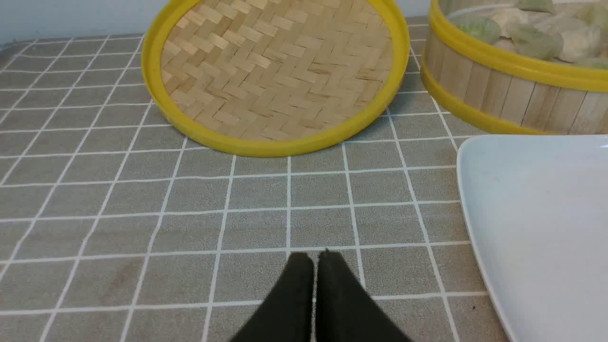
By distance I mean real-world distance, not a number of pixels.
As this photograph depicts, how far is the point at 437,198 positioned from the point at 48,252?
282 millimetres

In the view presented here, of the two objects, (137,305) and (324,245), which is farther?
(324,245)

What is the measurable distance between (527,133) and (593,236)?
0.352 feet

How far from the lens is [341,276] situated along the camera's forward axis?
0.10 m

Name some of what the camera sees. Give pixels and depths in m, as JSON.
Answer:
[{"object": "basket", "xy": [503, 95], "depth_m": 0.356}, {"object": "plate", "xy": [546, 228], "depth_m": 0.291}]

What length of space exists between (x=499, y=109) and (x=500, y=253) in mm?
143

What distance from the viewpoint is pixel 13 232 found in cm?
31.5

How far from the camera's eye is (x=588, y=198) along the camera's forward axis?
310 millimetres

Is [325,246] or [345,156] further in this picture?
[345,156]

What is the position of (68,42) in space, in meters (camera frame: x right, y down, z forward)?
(-0.306, -0.173, 0.555)

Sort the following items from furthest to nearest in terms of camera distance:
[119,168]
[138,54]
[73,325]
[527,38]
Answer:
[138,54], [527,38], [119,168], [73,325]

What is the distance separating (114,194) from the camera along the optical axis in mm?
340

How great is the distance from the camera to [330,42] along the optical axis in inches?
17.81

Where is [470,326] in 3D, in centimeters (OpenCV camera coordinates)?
(9.5, 8.6, 24.7)

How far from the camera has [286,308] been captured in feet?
0.28

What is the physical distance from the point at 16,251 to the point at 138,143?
13.2 cm

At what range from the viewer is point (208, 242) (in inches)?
11.83

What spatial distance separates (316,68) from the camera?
438 millimetres
